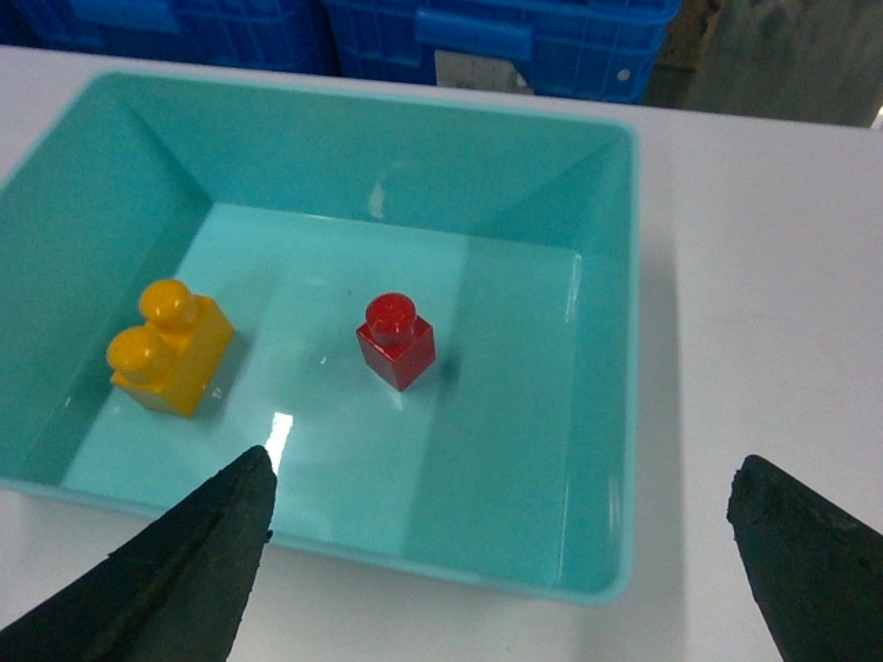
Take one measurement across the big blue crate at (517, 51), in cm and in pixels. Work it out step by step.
True span ≈ 29.9 cm
Edge pixels: (338, 51), (657, 51)
Span in pixels = 657 - 338 = 319 px
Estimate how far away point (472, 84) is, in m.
0.535
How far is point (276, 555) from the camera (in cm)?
27.7
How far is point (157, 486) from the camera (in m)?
0.294
